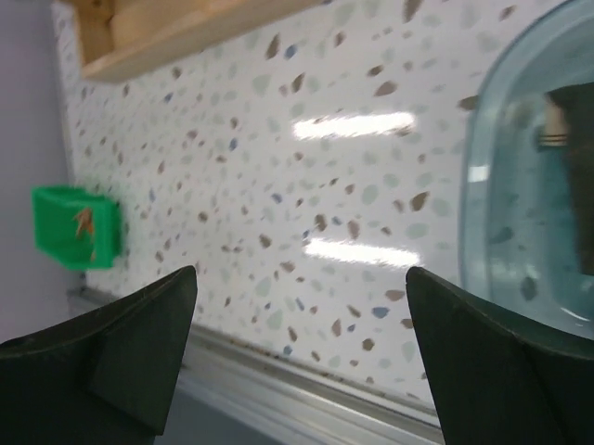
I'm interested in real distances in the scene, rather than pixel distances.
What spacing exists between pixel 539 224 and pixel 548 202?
0.018 m

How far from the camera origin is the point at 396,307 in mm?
365

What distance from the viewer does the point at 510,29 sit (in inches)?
10.85

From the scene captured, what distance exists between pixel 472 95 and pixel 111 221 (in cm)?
57.8

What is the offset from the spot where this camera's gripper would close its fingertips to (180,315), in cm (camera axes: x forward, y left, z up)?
(-2.1, 4.2, -1.3)

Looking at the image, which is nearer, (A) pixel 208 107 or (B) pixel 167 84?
(A) pixel 208 107

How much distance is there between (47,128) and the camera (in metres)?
0.753

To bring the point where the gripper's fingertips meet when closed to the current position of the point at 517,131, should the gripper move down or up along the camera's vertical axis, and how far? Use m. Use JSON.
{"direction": "up", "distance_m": 0.094}

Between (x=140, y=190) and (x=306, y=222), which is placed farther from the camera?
(x=140, y=190)

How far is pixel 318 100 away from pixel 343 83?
0.032 metres

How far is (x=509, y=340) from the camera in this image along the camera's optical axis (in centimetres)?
7.5

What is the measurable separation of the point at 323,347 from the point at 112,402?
0.363 m

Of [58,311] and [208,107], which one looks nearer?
[208,107]

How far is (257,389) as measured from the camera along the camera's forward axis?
501mm

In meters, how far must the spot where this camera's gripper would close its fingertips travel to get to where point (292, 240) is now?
0.279

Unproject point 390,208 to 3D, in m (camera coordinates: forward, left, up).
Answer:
(0.354, -0.083, 0.019)

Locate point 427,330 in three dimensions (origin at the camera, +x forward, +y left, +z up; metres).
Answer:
(0.124, -0.042, -0.035)

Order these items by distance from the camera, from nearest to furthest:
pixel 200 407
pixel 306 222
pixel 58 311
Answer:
pixel 306 222, pixel 200 407, pixel 58 311

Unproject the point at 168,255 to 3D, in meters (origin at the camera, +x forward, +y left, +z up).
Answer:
(0.576, 0.215, -0.043)

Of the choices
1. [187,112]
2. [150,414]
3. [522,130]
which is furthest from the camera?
[187,112]

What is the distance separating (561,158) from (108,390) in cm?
31.3

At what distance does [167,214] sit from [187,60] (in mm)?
224

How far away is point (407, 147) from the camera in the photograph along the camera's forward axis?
13.18 inches

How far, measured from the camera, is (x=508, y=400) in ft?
0.248

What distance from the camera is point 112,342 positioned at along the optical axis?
0.083m

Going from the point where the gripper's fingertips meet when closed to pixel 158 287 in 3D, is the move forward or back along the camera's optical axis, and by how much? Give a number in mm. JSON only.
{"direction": "back", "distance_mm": 36}

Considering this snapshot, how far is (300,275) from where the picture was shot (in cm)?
43.0
